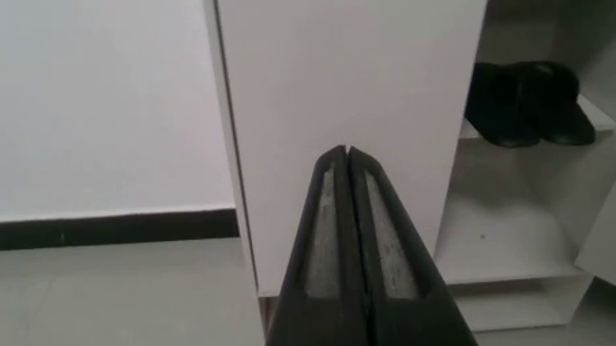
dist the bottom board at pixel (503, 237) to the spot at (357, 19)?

Approx. 20.8 in

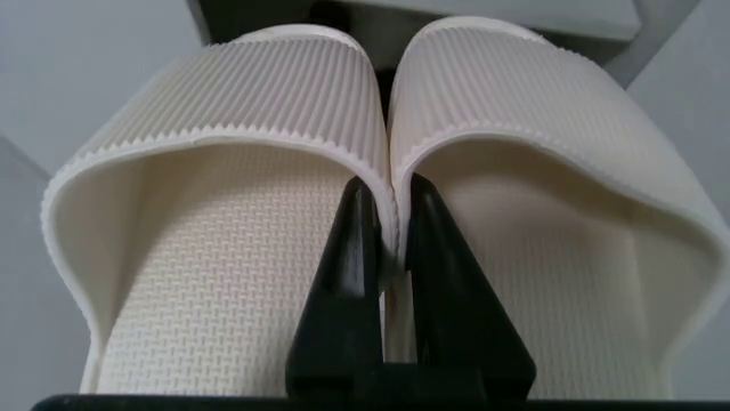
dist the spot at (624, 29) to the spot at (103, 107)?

Approx. 16.0 in

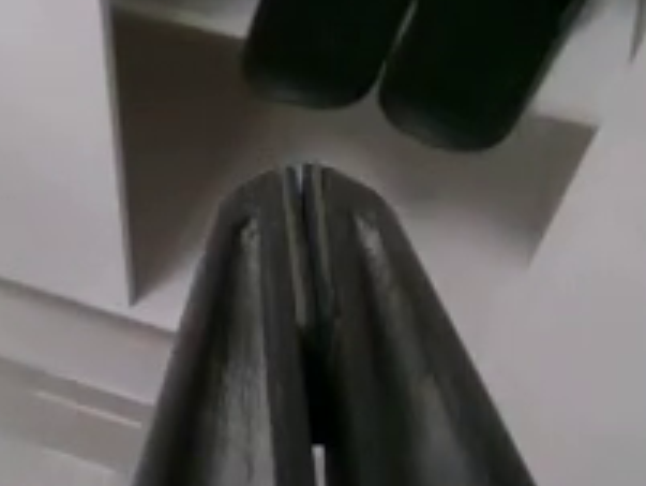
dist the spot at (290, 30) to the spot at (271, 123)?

Approx. 10.3 in

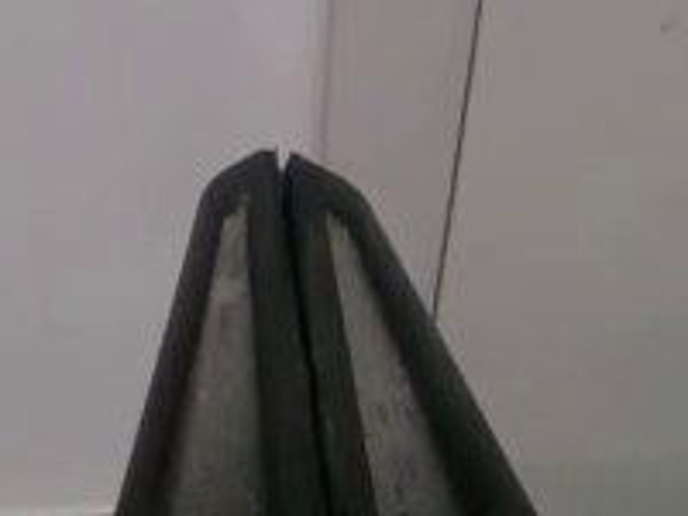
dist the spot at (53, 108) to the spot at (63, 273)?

Approx. 6.6 in

